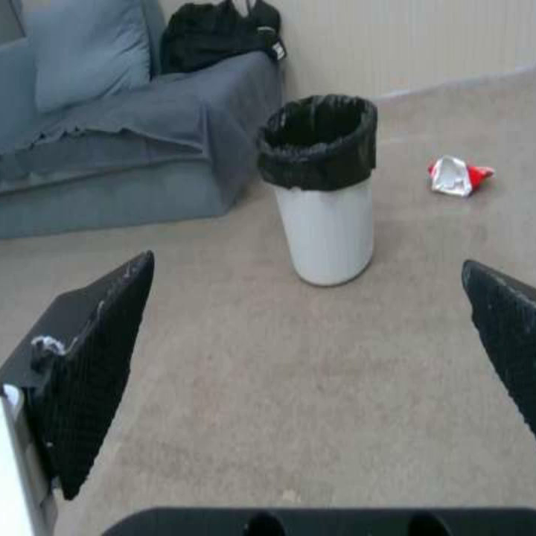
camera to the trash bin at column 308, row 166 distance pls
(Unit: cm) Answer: 68.6 centimeters
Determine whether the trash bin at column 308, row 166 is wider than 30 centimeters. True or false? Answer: False
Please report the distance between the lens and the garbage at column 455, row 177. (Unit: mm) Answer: 934 millimeters
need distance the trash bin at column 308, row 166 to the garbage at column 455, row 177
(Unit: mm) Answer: 474 millimeters
